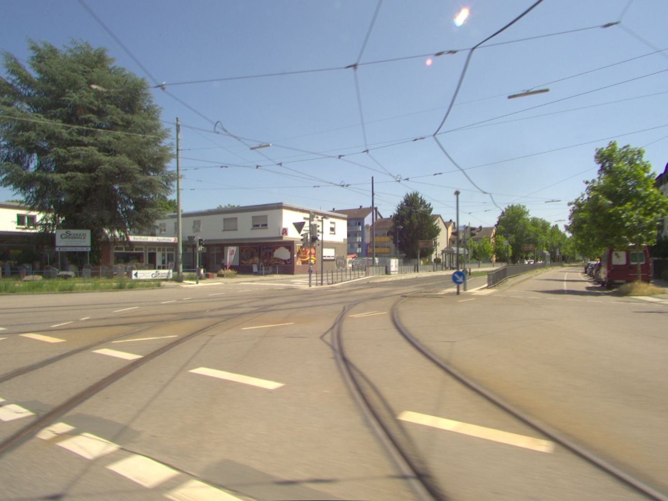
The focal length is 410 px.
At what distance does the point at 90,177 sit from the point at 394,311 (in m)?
26.1

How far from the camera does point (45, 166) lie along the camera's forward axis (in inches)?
1271

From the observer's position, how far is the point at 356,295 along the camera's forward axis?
62.4 feet

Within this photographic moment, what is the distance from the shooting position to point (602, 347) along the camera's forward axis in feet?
24.6

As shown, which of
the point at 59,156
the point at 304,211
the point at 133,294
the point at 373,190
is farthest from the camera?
the point at 373,190

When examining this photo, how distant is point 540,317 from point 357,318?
508 cm

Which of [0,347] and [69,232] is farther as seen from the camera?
[69,232]

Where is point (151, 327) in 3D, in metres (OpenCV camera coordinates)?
(-4.17, 1.71, 9.20)

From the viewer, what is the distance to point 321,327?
9.48 m

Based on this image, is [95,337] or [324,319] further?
[324,319]

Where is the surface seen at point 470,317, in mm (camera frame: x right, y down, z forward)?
(3788, 1787, 11538)

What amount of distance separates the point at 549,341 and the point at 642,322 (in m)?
4.65

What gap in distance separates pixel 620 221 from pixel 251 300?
1715cm

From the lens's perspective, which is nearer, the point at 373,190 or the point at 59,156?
the point at 59,156

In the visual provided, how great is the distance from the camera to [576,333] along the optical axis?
29.8 ft

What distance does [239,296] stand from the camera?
18.0 metres

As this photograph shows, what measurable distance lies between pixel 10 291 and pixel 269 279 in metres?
18.6

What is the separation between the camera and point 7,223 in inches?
1522

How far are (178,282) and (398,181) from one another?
17465 millimetres

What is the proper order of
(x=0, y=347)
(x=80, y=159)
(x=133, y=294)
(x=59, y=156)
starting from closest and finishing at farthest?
1. (x=0, y=347)
2. (x=133, y=294)
3. (x=59, y=156)
4. (x=80, y=159)

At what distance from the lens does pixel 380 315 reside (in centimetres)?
1166

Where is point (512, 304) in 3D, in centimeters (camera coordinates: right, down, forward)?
(636, 186, 1483)

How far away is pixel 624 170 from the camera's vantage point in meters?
20.3
